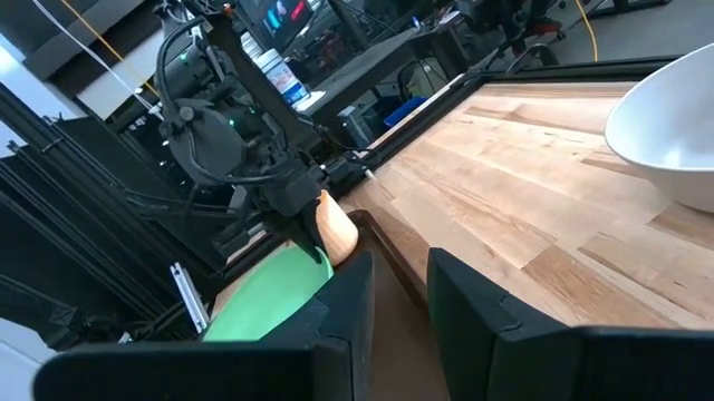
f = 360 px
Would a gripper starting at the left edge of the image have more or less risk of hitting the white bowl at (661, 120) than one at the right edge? Less.
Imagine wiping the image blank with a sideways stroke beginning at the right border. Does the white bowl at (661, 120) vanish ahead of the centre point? Yes.
